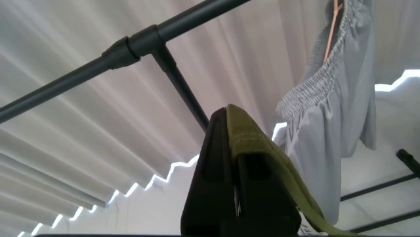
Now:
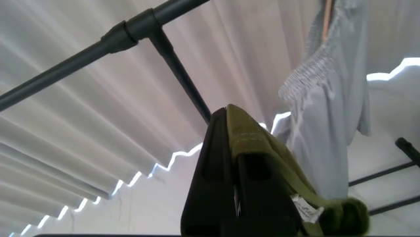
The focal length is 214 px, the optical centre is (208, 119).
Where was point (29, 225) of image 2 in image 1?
[23, 232]
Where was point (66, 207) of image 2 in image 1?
[61, 216]
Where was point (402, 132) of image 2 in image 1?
[403, 143]
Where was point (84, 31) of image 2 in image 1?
[84, 39]
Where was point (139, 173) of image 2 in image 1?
[136, 184]
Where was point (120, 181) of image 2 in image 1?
[116, 191]
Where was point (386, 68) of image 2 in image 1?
[388, 79]
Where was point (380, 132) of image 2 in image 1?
[381, 143]
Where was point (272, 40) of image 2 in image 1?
[273, 50]
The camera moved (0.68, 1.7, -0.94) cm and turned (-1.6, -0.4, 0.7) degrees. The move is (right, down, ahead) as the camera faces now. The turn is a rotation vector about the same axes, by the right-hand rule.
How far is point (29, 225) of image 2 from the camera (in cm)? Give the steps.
Same point in image 1: (23, 232)
Lens distortion: small
Corrected for the turn = (23, 232) rotated by (1.6, 0.4, -0.7) degrees = (30, 226)
Parallax in x = 30 − 29 = 1 px, too small to triangulate
Depth by eye ≈ 177.5 cm
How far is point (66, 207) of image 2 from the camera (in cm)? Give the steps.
Same point in image 1: (61, 216)
Lens distortion: small
Corrected for the turn = (61, 216) rotated by (1.6, 0.4, -0.7) degrees = (66, 210)
Parallax in y = 210 − 207 = 3 px, too small to triangulate
Depth by eye ≈ 172.0 cm
